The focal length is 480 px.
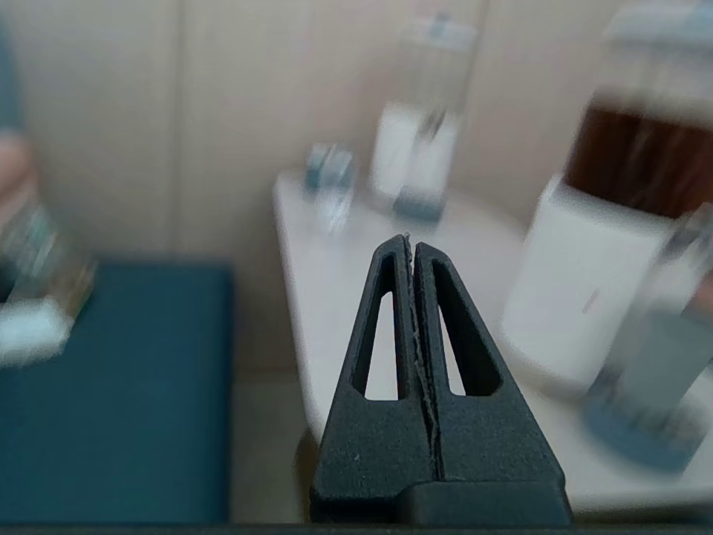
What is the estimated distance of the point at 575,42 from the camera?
1511 mm

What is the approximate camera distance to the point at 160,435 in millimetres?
826

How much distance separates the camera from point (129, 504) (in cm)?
69.9

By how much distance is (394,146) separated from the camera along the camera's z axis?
1256 mm

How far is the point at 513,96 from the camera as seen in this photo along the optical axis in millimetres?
1541

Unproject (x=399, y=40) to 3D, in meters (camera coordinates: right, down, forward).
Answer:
(0.124, -0.658, 1.411)

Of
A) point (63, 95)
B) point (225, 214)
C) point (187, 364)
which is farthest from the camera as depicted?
point (225, 214)

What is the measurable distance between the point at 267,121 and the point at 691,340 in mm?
1213

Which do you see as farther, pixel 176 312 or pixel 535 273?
pixel 176 312

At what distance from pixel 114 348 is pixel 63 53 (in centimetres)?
74.8

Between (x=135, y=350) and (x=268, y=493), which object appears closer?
(x=135, y=350)

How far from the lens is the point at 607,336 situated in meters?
0.571

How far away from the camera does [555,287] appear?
0.594 meters

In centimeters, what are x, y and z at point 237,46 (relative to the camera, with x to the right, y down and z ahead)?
(-31.8, -59.0, 130.2)

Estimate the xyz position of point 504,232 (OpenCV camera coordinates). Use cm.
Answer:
(38.6, -8.9, 126.0)

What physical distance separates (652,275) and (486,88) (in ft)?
3.663

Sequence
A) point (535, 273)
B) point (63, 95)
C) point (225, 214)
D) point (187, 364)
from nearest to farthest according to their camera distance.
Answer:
point (535, 273)
point (187, 364)
point (63, 95)
point (225, 214)

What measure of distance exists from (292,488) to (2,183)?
1.022m

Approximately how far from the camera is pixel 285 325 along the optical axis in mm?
1717

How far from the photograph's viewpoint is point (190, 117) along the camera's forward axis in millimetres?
1352

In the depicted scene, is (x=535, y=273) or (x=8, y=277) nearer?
(x=535, y=273)

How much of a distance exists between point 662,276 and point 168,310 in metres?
1.047

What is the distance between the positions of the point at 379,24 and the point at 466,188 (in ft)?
1.927
